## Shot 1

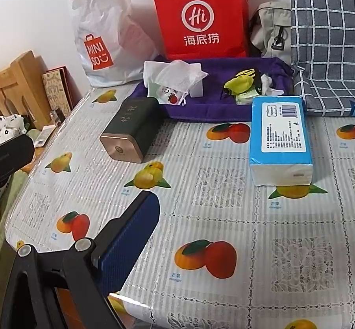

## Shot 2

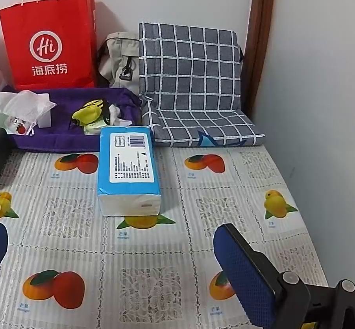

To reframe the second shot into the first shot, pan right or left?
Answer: left
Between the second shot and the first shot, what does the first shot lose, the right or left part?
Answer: right
